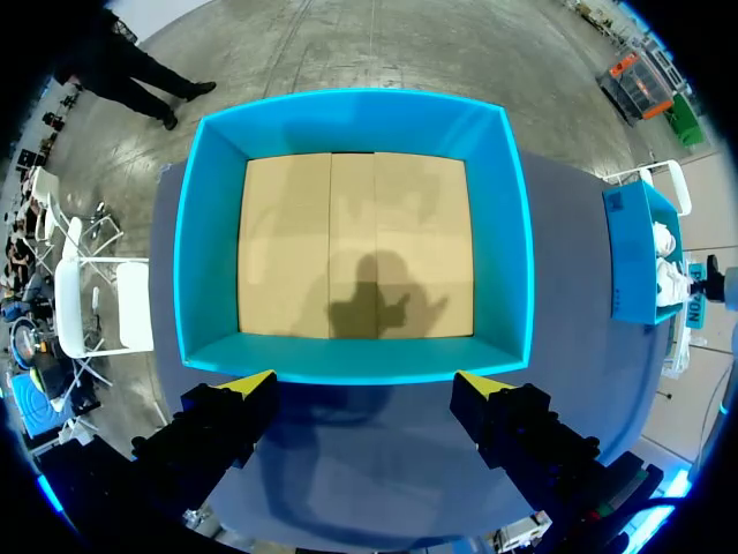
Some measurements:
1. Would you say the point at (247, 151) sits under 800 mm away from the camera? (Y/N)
Y
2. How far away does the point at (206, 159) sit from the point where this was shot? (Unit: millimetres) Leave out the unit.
230
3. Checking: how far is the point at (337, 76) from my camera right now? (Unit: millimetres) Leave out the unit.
1063
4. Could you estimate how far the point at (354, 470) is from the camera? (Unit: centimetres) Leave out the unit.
34.4
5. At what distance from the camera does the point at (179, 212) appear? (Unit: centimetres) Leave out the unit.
20.4
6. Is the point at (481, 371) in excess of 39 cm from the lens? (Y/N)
N
